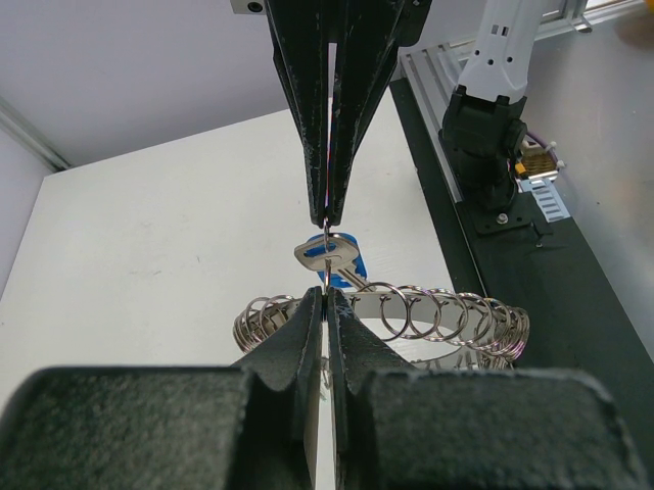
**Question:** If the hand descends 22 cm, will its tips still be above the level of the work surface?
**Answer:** Yes

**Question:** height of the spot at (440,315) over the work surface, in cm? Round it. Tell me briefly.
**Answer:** It's 31 cm up.

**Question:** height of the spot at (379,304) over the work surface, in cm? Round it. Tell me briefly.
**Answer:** Its height is 31 cm.

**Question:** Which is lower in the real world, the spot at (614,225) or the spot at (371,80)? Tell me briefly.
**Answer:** The spot at (614,225) is lower.

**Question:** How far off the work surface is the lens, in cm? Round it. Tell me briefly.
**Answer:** The camera is at 46 cm.

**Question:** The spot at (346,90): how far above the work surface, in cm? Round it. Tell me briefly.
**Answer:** Its height is 38 cm.

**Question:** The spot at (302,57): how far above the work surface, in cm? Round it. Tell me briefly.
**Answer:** Its height is 39 cm.

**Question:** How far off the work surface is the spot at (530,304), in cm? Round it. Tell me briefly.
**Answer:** Its height is 0 cm.

